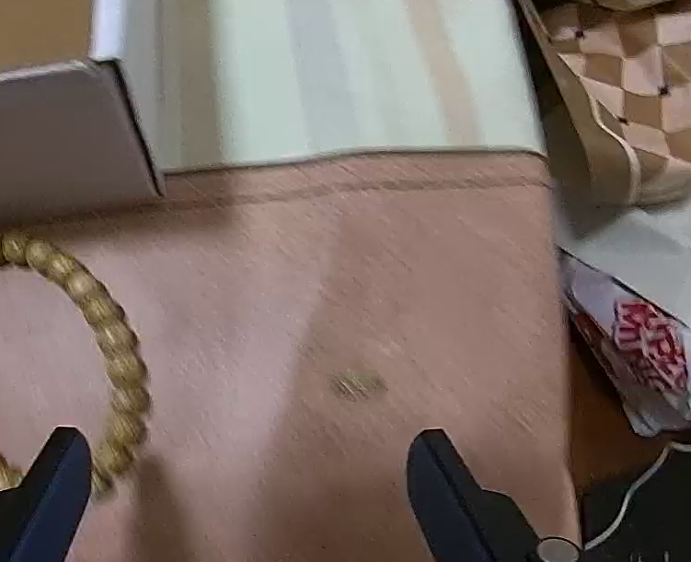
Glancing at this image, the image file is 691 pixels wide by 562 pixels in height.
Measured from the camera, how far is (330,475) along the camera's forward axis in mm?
148

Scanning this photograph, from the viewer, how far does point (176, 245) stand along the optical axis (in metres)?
0.157

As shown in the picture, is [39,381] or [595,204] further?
[595,204]

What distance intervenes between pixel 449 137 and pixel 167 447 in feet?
0.418

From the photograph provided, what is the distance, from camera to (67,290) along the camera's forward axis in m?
0.148

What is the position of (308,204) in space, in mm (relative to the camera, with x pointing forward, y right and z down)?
(166, -11, -23)

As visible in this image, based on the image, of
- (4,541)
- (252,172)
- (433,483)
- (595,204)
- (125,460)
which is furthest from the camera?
(595,204)

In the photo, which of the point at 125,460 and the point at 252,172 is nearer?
the point at 125,460

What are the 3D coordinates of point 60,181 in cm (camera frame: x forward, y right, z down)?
(13.4, -7.4, -2.7)

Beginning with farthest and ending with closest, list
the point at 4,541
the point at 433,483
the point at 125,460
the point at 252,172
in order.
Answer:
the point at 252,172
the point at 125,460
the point at 433,483
the point at 4,541

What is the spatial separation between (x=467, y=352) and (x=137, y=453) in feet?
0.320

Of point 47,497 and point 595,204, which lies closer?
point 47,497

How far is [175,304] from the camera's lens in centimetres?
15.3

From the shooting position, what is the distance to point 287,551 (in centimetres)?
14.1

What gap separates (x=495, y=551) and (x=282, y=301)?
0.322 feet

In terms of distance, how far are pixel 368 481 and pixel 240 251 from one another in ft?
0.241

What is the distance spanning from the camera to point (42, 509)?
0.241 ft

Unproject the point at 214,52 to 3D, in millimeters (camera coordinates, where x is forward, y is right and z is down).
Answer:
(175, -41, -76)

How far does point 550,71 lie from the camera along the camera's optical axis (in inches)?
17.62

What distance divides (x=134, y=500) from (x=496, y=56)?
188 millimetres

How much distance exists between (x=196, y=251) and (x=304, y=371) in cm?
4.5

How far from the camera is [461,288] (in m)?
0.168

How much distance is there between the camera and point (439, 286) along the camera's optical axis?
167 mm
